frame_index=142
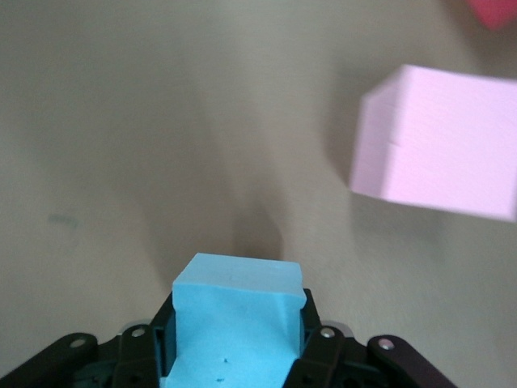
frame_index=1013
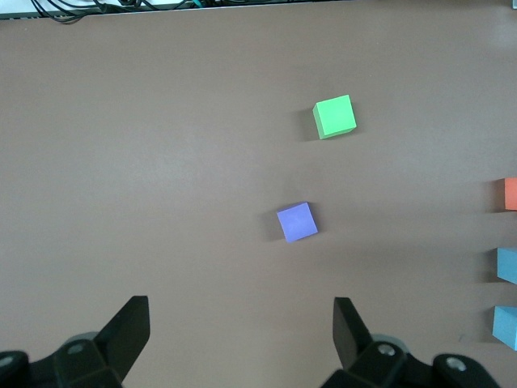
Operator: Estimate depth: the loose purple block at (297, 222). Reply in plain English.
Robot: The depth is 58.0cm.
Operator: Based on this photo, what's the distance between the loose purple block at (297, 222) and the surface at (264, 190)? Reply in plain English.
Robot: Roughly 10.4cm.
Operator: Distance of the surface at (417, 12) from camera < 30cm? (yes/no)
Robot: no
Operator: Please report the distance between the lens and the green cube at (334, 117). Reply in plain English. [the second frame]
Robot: Depth: 56.9cm.
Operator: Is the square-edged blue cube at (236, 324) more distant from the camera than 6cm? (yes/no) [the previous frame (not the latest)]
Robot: yes
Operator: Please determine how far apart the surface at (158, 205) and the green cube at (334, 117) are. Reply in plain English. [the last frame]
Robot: Around 39.3cm.
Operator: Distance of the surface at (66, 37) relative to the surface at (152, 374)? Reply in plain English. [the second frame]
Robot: Roughly 73.6cm.
